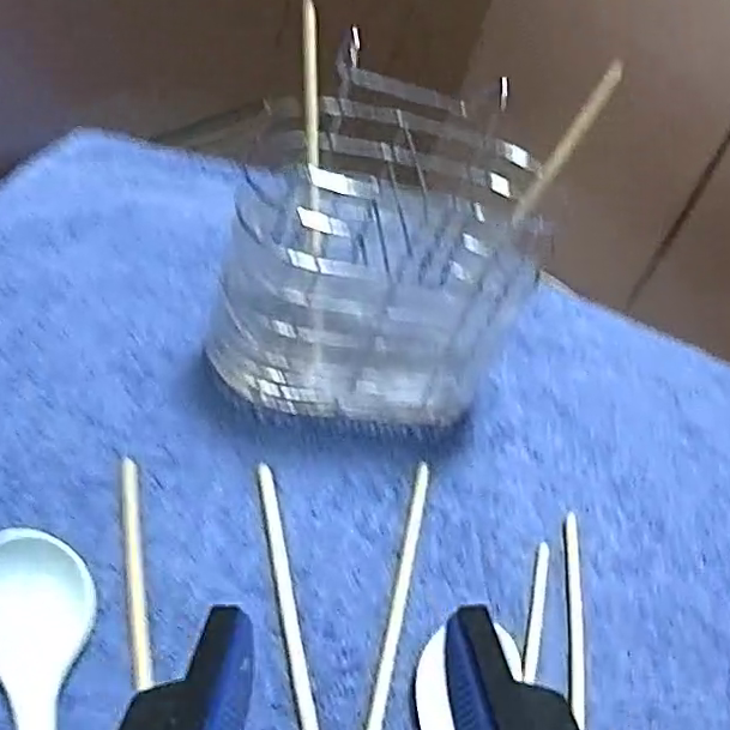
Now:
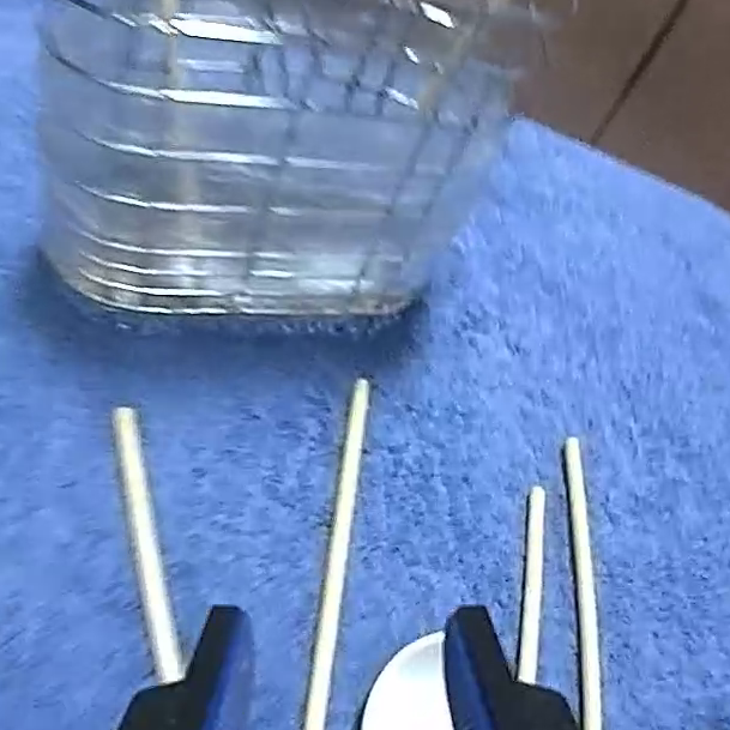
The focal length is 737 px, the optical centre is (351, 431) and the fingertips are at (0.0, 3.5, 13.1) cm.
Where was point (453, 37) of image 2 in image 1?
[494, 233]
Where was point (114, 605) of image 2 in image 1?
[255, 589]
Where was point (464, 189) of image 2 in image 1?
[499, 338]
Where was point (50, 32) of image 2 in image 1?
[241, 212]
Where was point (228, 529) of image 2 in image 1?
[331, 550]
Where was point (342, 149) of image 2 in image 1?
[419, 307]
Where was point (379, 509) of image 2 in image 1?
[433, 548]
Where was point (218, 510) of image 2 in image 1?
[326, 538]
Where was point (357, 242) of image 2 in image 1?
[426, 371]
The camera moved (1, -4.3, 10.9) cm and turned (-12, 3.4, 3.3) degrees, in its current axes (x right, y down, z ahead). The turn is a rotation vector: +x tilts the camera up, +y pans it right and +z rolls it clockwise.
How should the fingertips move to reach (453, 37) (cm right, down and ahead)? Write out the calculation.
Same point in image 1: (494, 233)
Lens distortion: too large to triangulate
Depth by eye ≈ 18.6 cm
Right of the camera ≈ 2.9 cm
Down from the camera ≈ -11.2 cm
Offset = (right, down, depth) - fingertips = (2.9, -11.2, 18.6) - (0.0, 3.5, 13.1) = (2.9, -14.7, 5.5) cm
Is that point where the fingertips would close? no
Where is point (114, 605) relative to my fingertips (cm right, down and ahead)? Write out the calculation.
Same point in image 1: (255, 589)
Lens distortion: large, but it mostly cancels out here
Without the rotation = (255, 589) rotated by (12, -3.4, -3.3) degrees = (218, 439)
Disparity in y = 439 - 605 = -166 px
Pixels from centre = 439 - 431 = 8 px
Depth = (focal length × move down - pixels from centre × move ahead) / disparity = (737 × (-4.3) - 8 × 10.9) / (-166) = (-3169.1 - 87.2) / (-166) = -3256.3 / (-166) = 19.6 cm
Right of the camera ≈ -6.7 cm
Down from the camera ≈ 4.9 cm
Offset = (right, down, depth) - fingertips = (-6.7, 4.9, 19.6) - (0.0, 3.5, 13.1) = (-6.7, 1.4, 6.5) cm
Is that point where the fingertips would close? no
